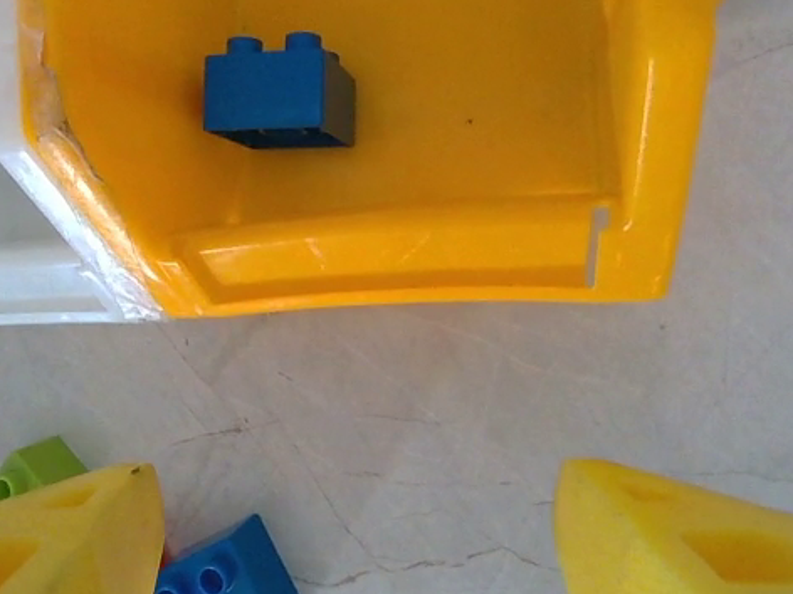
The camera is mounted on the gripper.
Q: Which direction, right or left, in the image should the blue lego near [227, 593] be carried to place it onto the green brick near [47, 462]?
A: Left.
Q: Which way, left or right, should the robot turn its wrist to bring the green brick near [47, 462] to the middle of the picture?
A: Left.
